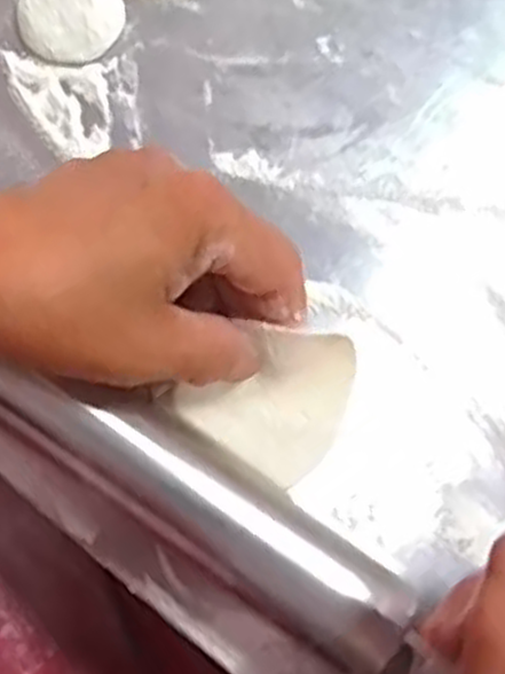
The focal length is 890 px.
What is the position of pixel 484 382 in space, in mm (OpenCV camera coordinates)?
(80, 15, 325)

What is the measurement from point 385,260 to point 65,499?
141 mm

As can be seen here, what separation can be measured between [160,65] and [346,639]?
0.21 meters

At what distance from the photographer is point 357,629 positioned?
10.71 inches

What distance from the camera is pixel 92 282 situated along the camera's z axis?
0.23m

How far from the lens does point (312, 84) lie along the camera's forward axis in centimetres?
33.6

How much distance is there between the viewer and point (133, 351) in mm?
243

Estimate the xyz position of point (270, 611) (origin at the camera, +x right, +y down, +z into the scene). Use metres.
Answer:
(0.005, 0.083, 0.278)

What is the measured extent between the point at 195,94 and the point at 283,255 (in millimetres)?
99

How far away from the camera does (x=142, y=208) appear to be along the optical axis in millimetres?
238

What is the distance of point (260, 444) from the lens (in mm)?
307

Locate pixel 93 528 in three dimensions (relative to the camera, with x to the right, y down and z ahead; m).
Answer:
(-0.055, 0.065, 0.303)

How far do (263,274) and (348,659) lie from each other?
0.381 feet

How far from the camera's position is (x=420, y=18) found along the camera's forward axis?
346mm

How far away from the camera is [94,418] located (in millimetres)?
273

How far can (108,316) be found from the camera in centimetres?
23.1
